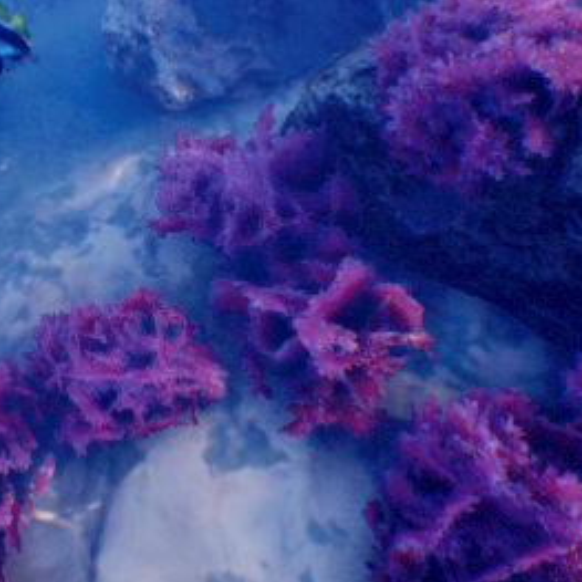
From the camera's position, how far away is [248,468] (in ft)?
14.2

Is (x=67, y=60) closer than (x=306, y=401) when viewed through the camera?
No

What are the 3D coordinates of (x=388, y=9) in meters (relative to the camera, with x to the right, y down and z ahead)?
(0.79, -2.47, 6.35)

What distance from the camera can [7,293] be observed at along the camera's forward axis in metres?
5.62

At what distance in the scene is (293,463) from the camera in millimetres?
4317

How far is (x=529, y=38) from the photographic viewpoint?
4.03 meters

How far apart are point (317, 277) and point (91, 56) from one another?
4809 mm

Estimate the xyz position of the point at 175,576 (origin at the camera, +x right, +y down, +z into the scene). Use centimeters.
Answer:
(-68, 159, 402)

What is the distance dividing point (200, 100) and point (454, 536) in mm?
4608

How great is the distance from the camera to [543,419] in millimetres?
3966

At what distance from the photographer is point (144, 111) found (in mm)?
6917

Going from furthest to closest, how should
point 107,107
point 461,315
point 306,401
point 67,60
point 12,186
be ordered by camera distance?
point 67,60, point 107,107, point 12,186, point 461,315, point 306,401

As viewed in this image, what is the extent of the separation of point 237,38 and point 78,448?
14.8ft

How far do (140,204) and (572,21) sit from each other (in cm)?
335

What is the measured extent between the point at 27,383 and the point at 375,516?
8.36 ft

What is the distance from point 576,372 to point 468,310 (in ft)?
2.62

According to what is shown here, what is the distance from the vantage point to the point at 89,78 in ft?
24.8

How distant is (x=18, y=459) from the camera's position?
4.33m

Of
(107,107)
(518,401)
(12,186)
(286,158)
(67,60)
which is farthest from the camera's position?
(67,60)

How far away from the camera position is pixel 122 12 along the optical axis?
7.08 metres

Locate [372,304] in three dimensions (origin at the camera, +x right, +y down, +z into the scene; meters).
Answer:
(0.46, 0.07, 4.71)

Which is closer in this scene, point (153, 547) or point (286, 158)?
point (153, 547)

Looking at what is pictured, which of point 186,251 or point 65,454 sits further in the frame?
point 186,251
